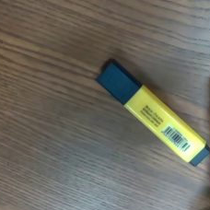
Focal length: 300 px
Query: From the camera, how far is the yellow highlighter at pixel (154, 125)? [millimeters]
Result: The depth is 255 mm.
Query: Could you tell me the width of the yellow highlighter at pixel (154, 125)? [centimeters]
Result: Approximately 2.5 cm.
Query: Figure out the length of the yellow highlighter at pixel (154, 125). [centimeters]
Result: close to 11.6 cm
